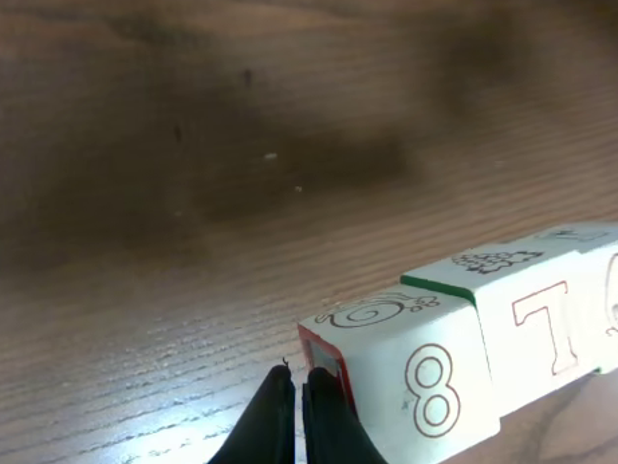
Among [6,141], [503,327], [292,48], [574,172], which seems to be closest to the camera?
[503,327]

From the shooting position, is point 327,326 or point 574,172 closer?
point 327,326

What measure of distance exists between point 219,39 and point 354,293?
0.399ft

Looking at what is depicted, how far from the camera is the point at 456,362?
0.284 ft

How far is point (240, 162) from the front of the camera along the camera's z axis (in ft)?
0.589

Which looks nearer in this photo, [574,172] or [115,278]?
[115,278]

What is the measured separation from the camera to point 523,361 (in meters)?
0.092

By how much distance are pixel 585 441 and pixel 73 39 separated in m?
0.306

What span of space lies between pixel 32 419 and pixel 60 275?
0.169 feet

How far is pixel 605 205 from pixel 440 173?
10.7 centimetres

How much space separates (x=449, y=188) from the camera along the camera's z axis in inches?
8.30

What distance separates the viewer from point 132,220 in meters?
0.165

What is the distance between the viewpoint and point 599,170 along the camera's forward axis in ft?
0.794

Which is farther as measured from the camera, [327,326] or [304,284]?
[304,284]

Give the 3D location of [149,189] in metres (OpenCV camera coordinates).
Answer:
(-0.062, -0.016, 0.168)

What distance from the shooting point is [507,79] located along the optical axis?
0.740 feet

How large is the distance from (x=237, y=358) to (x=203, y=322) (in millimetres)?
21

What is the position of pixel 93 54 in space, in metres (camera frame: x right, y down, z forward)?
(-0.082, -0.068, 0.164)

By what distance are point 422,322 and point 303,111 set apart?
12.8 cm

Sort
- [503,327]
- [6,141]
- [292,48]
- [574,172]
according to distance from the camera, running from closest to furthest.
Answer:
[503,327] < [6,141] < [292,48] < [574,172]

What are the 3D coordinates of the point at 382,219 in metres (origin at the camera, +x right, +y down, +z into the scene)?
(0.033, -0.006, 0.199)

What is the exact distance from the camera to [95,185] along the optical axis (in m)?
0.162

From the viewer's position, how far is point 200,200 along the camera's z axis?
0.174m
